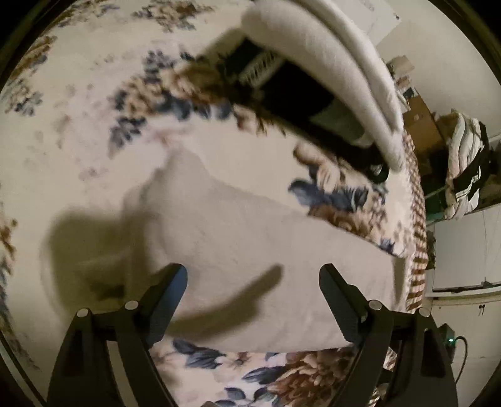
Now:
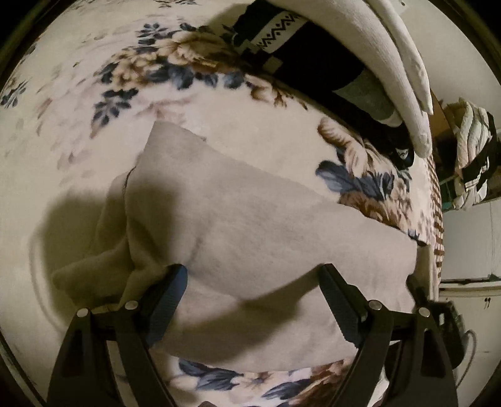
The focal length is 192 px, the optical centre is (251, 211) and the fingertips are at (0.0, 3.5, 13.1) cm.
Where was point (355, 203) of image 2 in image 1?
[323, 215]
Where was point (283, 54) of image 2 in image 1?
[266, 87]
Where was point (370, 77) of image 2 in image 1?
[340, 105]
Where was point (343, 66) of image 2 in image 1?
[316, 96]
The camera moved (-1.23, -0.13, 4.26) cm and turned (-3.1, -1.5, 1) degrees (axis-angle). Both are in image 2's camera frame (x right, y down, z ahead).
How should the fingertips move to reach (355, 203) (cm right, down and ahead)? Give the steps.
Same point in image 1: (323, 215)
Lens distortion: too large to triangulate
Depth by eye ≈ 17.1 cm
Right of the camera ≈ 10.3 cm
Down from the camera ≈ -0.8 cm
From the fingertips = (right, down, depth) − fingertips = (10.3, -0.8, 17.1) − (0.0, 3.5, 13.1) = (10.3, -4.3, 4.0) cm
Between the fingers? no
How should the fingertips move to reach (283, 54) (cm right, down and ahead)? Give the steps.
Same point in image 1: (266, 87)
Lens distortion: too large to triangulate
Depth by eye ≈ 13.6 cm
Right of the camera ≈ 3.1 cm
Down from the camera ≈ -15.1 cm
From the fingertips = (right, down, depth) − fingertips = (3.1, -15.1, 13.6) − (0.0, 3.5, 13.1) = (3.1, -18.6, 0.5) cm
Between the fingers? no
